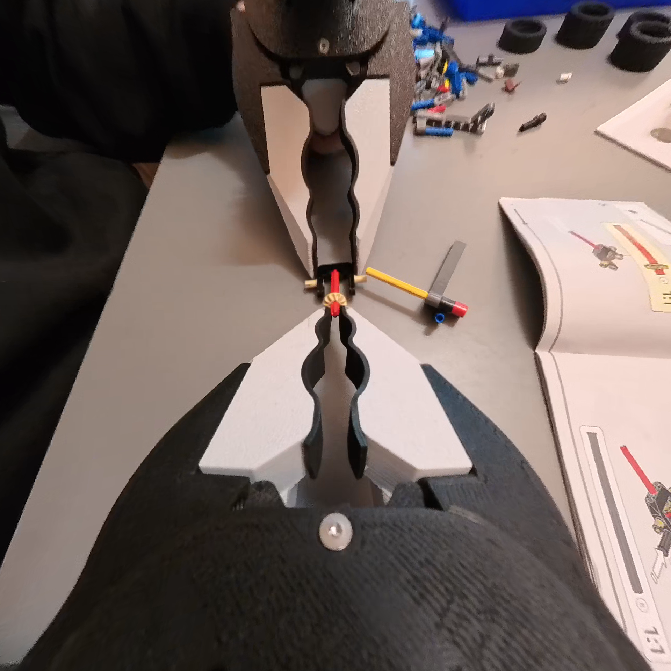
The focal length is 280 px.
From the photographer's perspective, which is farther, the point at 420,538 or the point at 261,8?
the point at 261,8

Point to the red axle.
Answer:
[334, 290]

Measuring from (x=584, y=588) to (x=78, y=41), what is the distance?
0.381 metres

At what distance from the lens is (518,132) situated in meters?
0.250

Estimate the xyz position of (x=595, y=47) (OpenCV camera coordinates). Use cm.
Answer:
(27.9, -31.0, 30.3)

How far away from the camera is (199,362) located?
17.2 centimetres

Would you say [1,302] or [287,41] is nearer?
[287,41]

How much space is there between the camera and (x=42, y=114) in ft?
0.822

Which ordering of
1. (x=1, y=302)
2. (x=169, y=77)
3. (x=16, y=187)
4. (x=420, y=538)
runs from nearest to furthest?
(x=420, y=538)
(x=1, y=302)
(x=16, y=187)
(x=169, y=77)

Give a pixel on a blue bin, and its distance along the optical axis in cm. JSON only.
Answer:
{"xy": [544, 7], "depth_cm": 32.9}

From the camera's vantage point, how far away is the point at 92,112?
0.238m

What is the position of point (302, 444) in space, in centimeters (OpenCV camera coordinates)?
(-0.8, 2.7, 6.9)

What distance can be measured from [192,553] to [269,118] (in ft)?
0.611

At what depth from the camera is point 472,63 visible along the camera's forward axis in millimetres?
299

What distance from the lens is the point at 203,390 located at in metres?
0.165

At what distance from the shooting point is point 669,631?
0.373ft

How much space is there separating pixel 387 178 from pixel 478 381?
0.128m

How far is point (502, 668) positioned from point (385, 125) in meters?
0.197

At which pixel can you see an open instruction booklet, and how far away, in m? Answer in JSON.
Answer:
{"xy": [595, 363], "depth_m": 0.160}

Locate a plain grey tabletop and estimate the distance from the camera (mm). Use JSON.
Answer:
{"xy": [203, 225], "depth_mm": 219}

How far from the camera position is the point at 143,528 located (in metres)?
0.053
